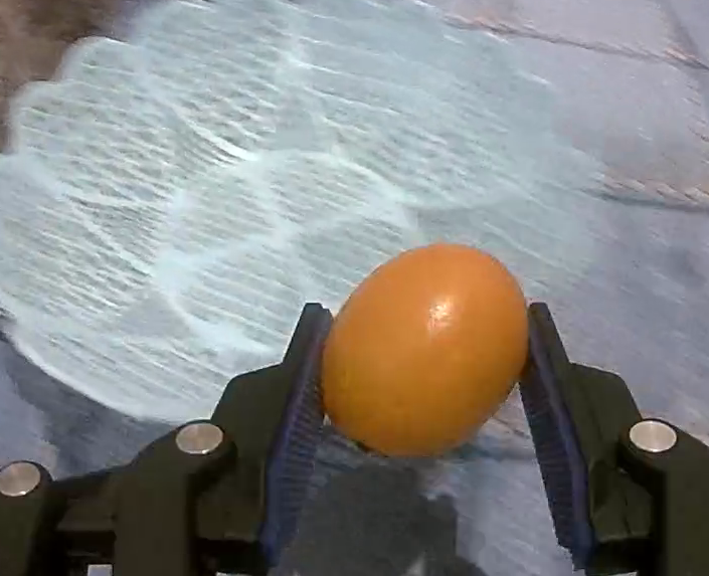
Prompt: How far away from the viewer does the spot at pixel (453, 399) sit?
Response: Maybe 10.1 cm.

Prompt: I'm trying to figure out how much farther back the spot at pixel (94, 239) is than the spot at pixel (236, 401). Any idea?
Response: 13.7 cm behind.

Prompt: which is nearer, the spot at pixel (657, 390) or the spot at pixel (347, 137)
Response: The closer one is the spot at pixel (657, 390).

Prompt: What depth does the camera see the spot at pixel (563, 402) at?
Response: Depth: 8.6 cm.

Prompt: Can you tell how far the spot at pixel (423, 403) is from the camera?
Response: The spot at pixel (423, 403) sits about 10.1 cm away.

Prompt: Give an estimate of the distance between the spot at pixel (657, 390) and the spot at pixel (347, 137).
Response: 17.3 cm

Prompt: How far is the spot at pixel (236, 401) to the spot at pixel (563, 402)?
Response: I get 4.8 cm.

